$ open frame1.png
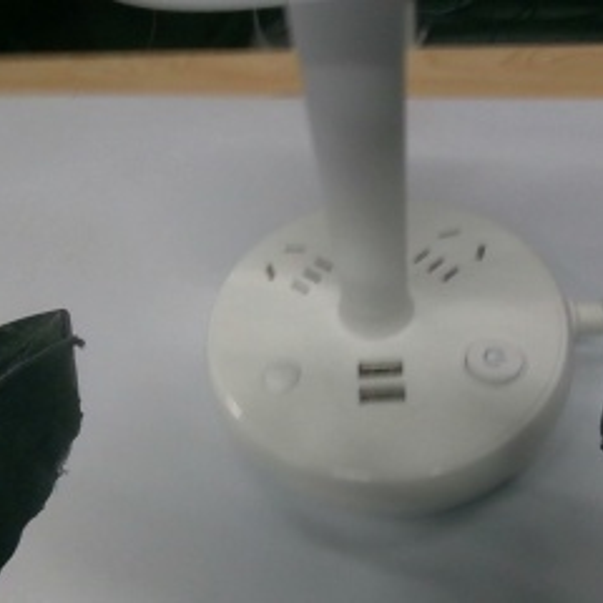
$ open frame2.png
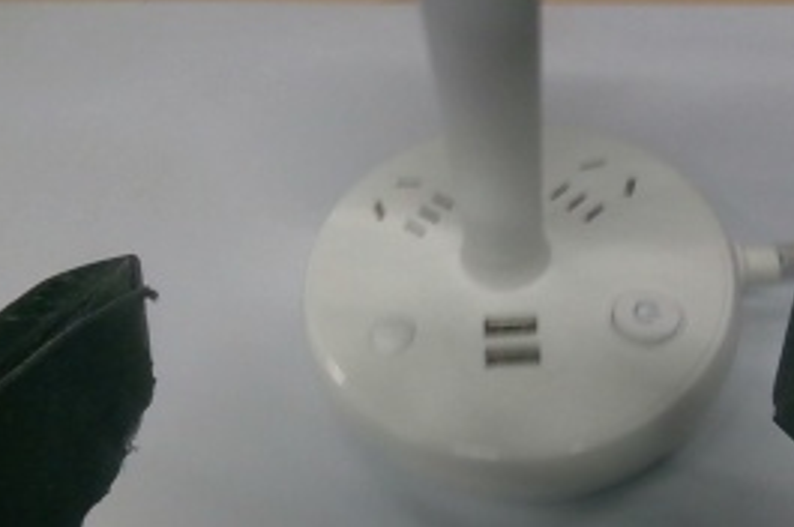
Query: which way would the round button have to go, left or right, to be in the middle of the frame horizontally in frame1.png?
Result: Left
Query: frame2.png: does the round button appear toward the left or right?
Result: Right
